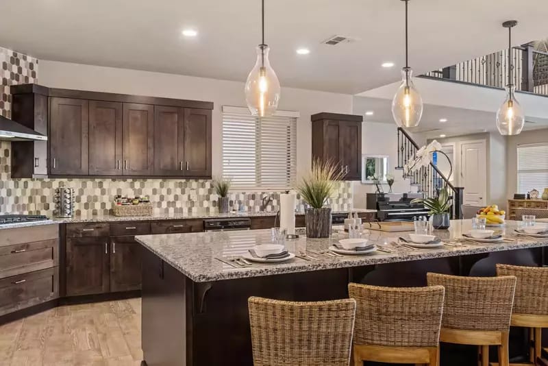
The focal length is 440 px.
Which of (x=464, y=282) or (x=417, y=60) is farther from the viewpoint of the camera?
(x=417, y=60)

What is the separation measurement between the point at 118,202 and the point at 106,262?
30.3 inches

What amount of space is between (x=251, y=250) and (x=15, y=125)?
324 cm

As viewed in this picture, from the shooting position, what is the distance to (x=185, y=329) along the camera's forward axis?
218 centimetres

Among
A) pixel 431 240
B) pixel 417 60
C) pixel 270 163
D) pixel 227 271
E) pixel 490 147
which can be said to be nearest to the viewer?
pixel 227 271

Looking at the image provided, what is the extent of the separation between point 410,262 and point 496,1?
2285mm

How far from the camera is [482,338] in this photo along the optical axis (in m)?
2.22

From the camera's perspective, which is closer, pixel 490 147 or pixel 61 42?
pixel 61 42

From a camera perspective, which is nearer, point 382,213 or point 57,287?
point 57,287

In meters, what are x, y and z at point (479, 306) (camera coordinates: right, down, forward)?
(1.04, 0.62, 2.20)

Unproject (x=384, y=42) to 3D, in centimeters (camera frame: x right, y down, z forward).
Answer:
(114, -145, 451)

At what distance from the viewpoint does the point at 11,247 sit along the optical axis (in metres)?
4.20

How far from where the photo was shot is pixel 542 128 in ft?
32.8

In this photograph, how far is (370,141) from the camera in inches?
372

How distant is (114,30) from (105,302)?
9.69 ft

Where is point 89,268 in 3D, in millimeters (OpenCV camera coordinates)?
(-2058, 951, 4867)

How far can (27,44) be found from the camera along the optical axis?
15.1ft

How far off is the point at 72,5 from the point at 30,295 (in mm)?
2828

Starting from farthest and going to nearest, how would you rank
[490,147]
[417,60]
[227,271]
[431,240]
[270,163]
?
[490,147]
[270,163]
[417,60]
[431,240]
[227,271]

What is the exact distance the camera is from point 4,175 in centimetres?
482

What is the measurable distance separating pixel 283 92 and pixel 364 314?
4980 mm

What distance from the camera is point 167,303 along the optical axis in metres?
2.52

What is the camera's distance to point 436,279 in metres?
2.24
